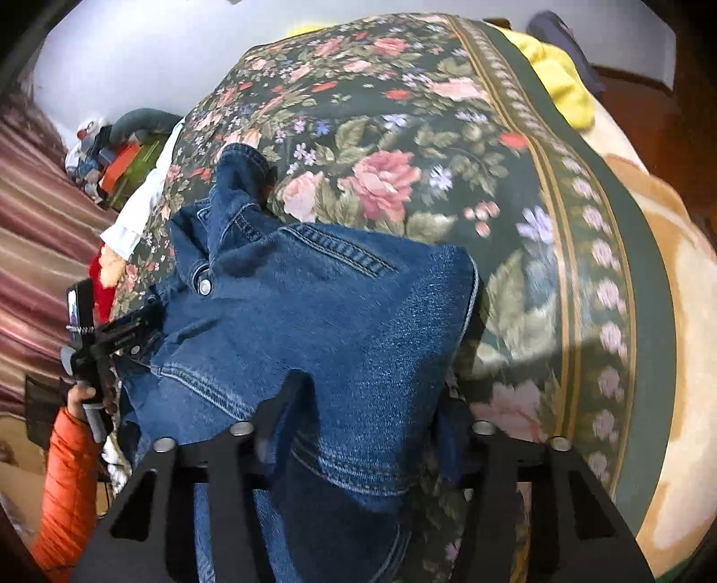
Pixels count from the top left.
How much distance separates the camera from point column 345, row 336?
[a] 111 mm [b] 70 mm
a
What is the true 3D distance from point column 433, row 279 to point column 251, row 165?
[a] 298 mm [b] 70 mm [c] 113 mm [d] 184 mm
d
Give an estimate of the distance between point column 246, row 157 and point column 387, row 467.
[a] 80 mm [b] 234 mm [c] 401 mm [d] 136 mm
b
